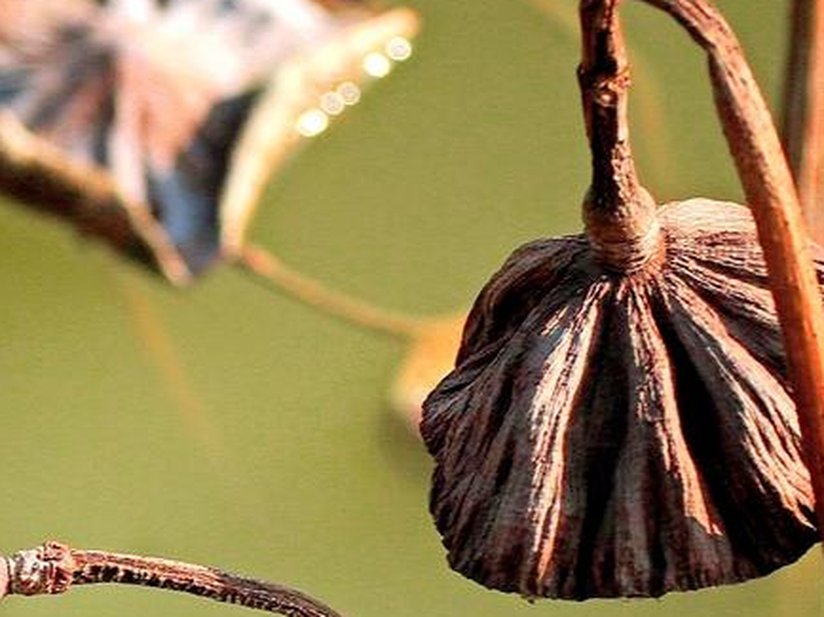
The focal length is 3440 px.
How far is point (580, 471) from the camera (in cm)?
53.6
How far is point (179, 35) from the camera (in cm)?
87.0
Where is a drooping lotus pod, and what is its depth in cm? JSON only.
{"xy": [665, 365], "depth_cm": 52.8}
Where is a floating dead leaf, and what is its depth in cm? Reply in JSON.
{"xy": [133, 82], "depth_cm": 85.6}
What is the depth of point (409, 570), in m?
0.79
